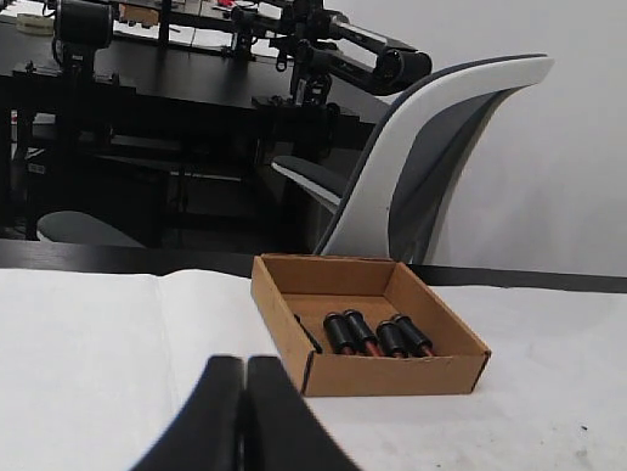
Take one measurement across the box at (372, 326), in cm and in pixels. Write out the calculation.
Real size ≈ 16.5 cm
Edge pixels: (267, 326), (467, 326)
Size in the image = 467 − 267 = 200 px
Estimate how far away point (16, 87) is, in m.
1.189
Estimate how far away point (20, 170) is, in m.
2.007
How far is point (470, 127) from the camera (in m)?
0.835
